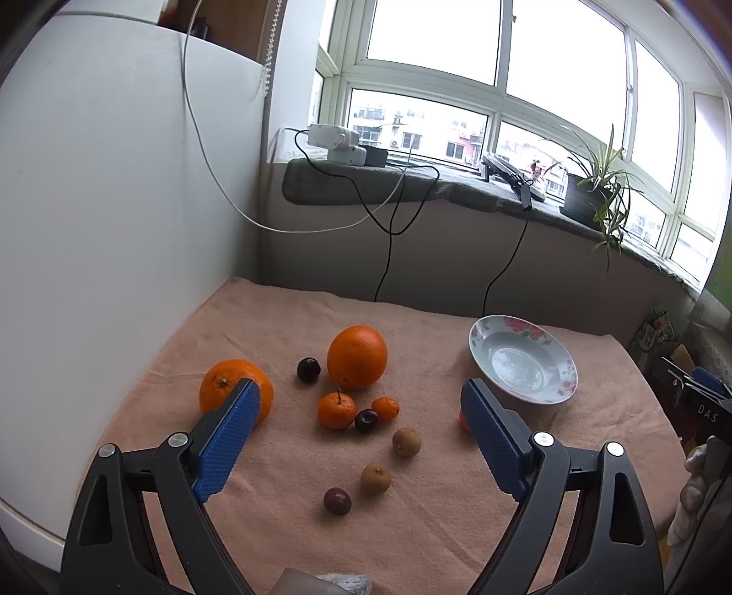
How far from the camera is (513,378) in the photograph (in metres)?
0.334

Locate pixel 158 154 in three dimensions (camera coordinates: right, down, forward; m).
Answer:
(-0.216, -0.160, 0.210)

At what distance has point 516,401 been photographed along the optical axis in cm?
30.3

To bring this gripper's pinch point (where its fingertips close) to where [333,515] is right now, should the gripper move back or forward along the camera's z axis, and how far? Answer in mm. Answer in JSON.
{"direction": "forward", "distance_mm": 50}

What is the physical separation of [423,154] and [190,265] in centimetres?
117.3

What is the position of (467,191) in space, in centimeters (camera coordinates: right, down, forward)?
(20.5, -21.7, 48.0)

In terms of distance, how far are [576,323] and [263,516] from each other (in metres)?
0.810

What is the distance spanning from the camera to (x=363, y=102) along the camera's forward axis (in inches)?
40.69

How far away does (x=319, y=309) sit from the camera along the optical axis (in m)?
0.416

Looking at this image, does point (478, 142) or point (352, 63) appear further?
point (478, 142)

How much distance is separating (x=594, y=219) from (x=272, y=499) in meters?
0.738

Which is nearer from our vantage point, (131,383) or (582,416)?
(131,383)

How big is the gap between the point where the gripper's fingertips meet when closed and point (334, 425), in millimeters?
145

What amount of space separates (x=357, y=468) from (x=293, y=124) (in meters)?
0.691

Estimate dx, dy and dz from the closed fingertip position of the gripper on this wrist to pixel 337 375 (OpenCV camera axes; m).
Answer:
(-0.024, 0.040, 0.155)

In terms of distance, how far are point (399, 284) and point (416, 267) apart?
0.166 ft

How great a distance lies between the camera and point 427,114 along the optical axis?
103.9cm

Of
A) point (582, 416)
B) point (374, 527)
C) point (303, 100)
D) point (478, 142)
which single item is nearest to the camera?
point (374, 527)

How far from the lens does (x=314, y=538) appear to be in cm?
15.9

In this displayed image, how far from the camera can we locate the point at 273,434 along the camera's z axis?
0.786 ft

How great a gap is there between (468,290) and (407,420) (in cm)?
38.3

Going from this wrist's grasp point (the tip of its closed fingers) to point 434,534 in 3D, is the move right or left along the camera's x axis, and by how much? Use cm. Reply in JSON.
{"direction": "right", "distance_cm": 6.2}

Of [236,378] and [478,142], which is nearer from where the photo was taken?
[236,378]

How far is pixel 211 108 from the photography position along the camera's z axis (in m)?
0.270

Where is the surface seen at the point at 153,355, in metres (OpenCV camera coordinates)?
(-0.250, 0.062, 0.269)

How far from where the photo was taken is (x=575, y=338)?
17.05 inches

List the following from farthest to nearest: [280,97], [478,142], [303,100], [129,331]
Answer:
[478,142]
[303,100]
[280,97]
[129,331]
